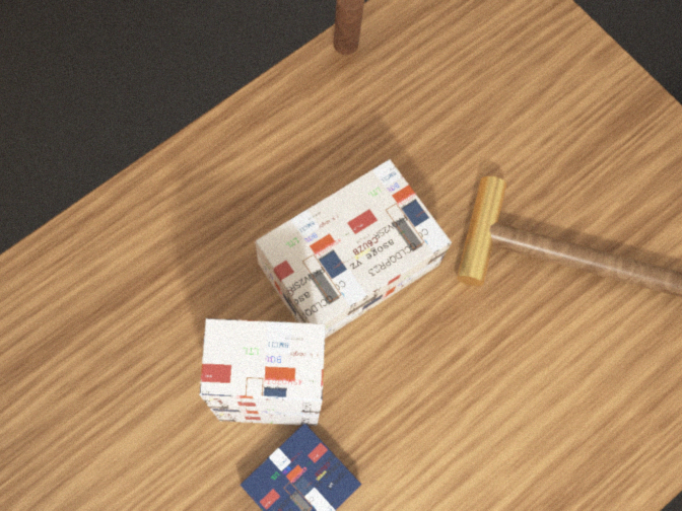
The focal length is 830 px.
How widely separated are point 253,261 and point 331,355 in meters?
0.124

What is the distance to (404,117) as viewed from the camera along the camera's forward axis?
895 mm

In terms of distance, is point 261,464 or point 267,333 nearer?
point 267,333

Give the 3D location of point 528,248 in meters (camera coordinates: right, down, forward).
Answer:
(0.185, -0.007, 0.833)

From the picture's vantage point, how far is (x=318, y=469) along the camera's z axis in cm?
75.3

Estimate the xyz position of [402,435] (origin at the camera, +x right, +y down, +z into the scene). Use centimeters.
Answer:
(5.8, 17.1, 79.2)

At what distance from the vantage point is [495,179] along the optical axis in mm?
849

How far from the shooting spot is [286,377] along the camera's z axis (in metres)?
0.629

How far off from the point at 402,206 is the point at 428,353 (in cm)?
14.9

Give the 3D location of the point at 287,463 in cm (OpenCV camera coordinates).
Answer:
(-4.8, 18.9, 75.3)

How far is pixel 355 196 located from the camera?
0.784 meters

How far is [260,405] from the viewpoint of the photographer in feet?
2.180

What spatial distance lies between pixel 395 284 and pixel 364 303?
3.5 centimetres

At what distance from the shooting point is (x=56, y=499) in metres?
0.757

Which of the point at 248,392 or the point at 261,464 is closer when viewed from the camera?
the point at 248,392

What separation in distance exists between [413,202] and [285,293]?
0.485 ft

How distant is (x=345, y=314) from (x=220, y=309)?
0.434ft

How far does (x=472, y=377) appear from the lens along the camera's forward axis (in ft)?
2.665

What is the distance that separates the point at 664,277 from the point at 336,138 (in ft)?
1.168

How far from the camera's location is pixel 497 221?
84.4 centimetres
